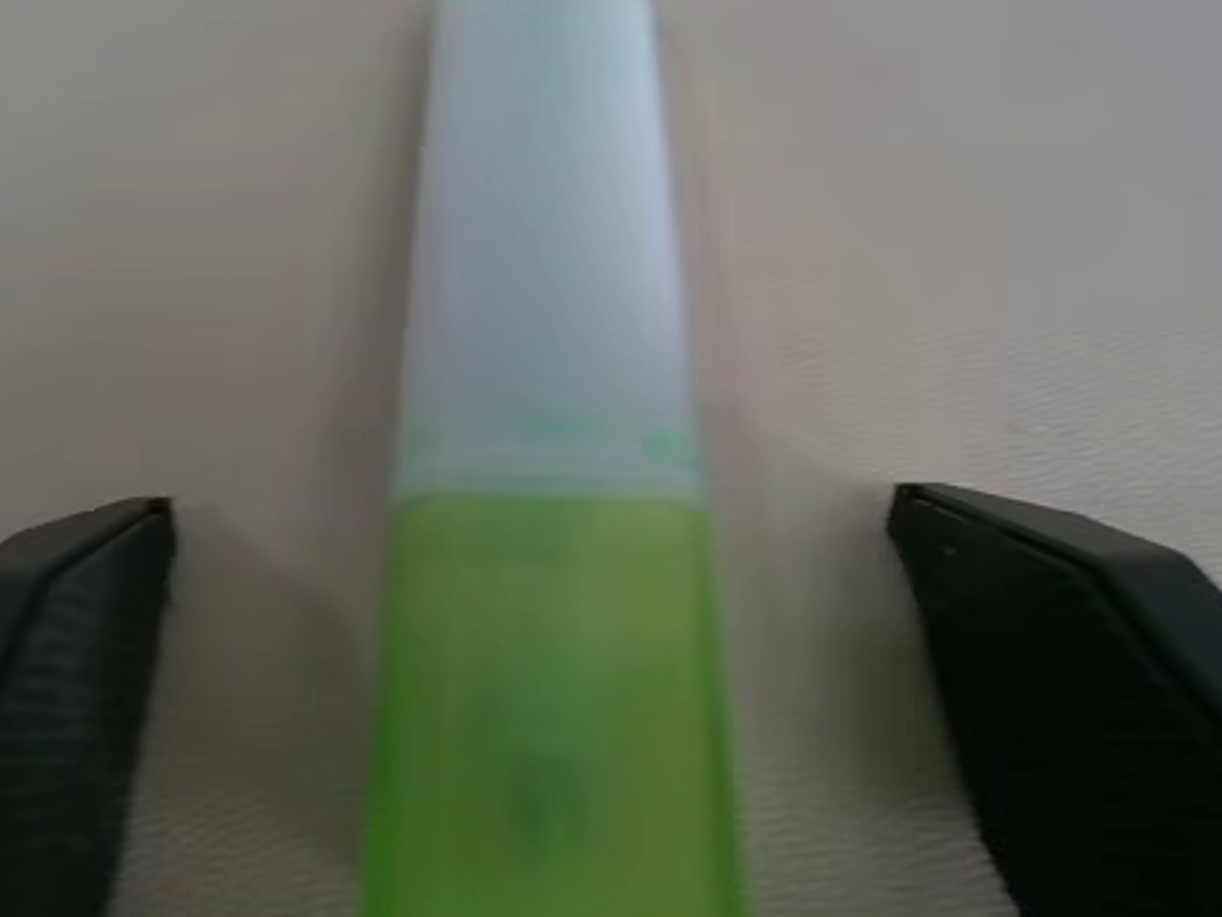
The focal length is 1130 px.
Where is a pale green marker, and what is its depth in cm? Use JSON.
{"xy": [552, 852], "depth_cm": 7.2}
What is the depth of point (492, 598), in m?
0.08
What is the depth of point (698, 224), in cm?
11.9
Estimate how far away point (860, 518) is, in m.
0.10
